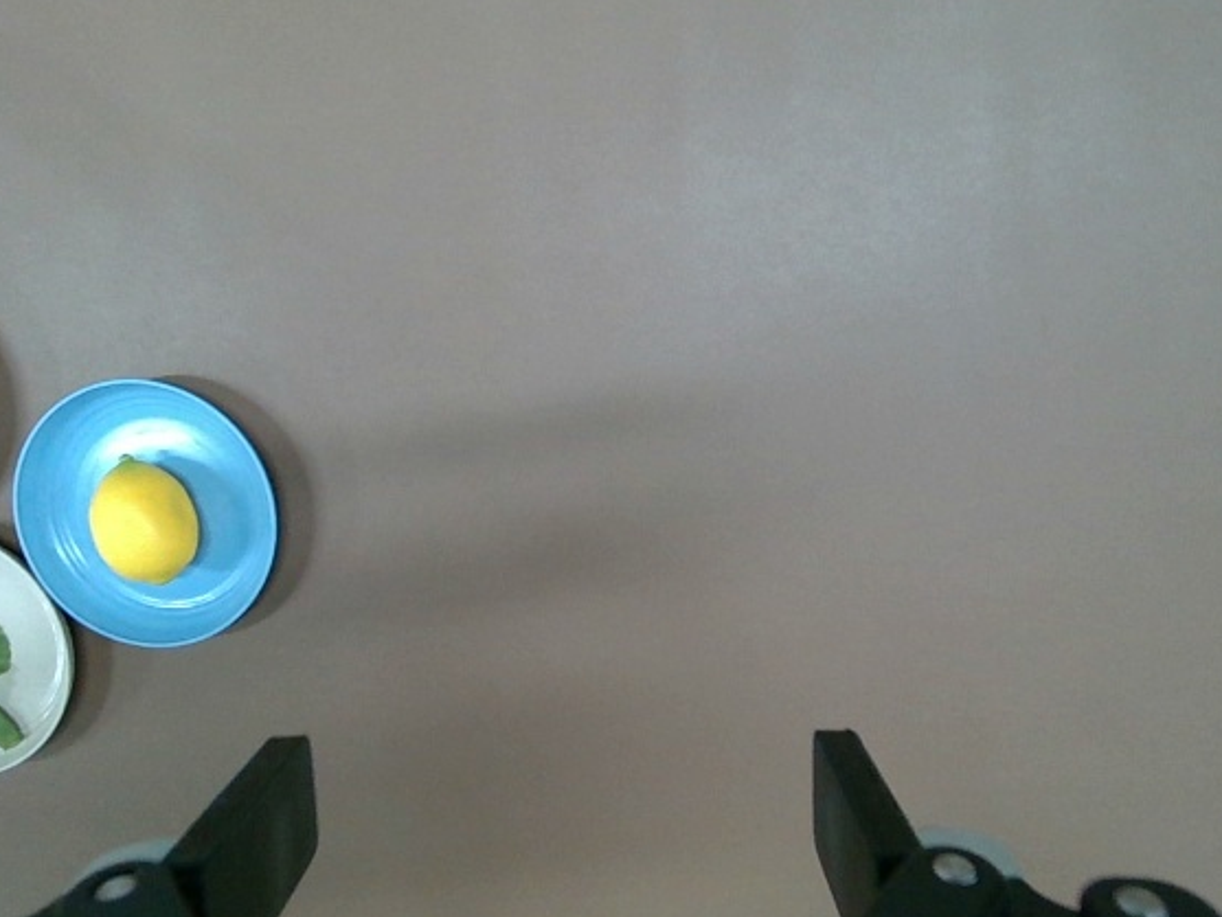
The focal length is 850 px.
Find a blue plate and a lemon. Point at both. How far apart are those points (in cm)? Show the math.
Blue plate: pixel (156, 422), depth ≈ 60.6 cm
Lemon: pixel (141, 507), depth ≈ 56.4 cm
Offset across the image ≈ 5.9 cm
Depth offset = 60.6 − 56.4 = 4.2 cm
Total distance = √(offset across the image² + depth offset²) = √(5.9² + 4.2²) = 7.2 cm
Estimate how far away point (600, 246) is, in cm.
57.3
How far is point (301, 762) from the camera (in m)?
0.146
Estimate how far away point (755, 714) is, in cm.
61.8
